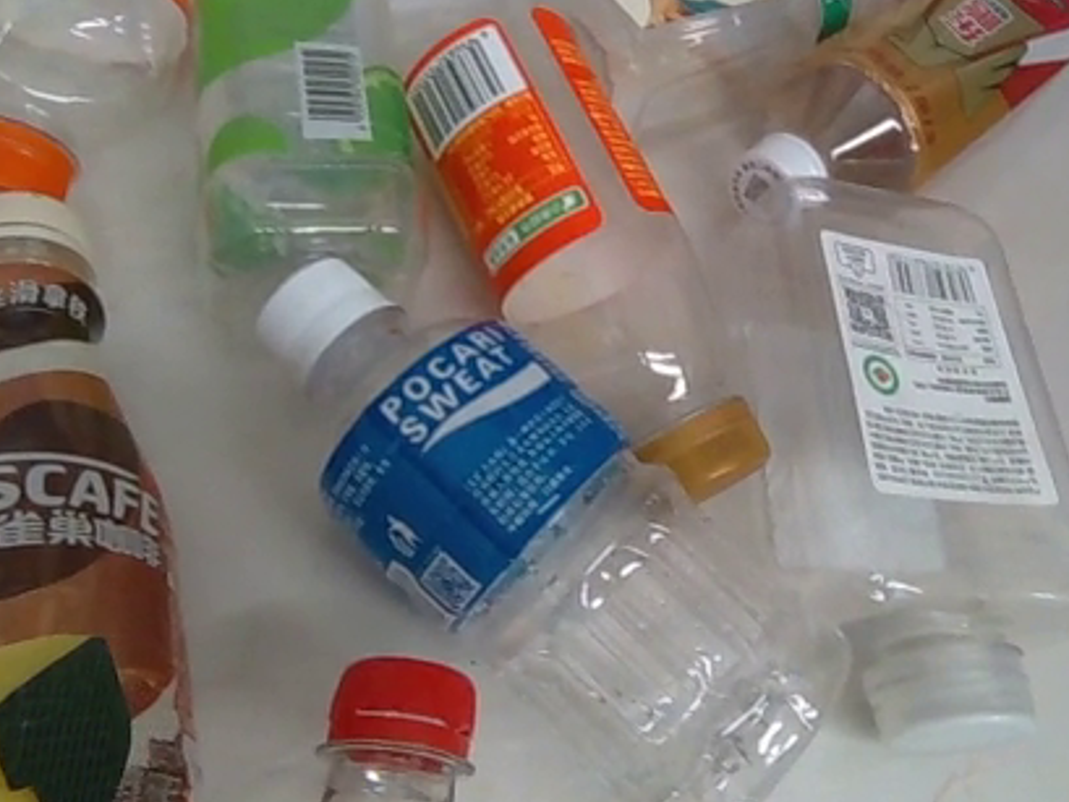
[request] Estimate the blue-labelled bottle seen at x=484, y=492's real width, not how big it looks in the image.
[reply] Around 0.058 meters
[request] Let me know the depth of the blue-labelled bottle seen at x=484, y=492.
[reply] Around 0.219 meters
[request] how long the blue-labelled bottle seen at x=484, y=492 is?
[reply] Around 0.159 meters
